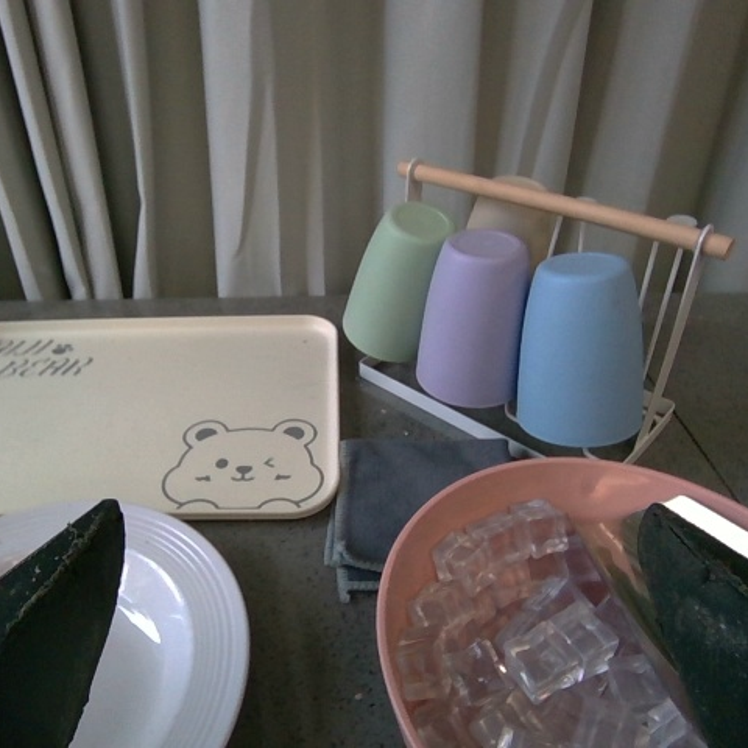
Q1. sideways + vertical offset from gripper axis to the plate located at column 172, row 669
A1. Left by 8.8 centimetres; down by 21.3 centimetres.

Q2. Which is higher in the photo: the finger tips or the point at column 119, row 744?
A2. The finger tips.

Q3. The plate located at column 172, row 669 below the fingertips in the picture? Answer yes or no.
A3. Yes.

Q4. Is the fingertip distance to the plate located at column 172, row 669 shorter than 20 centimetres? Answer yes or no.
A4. No.

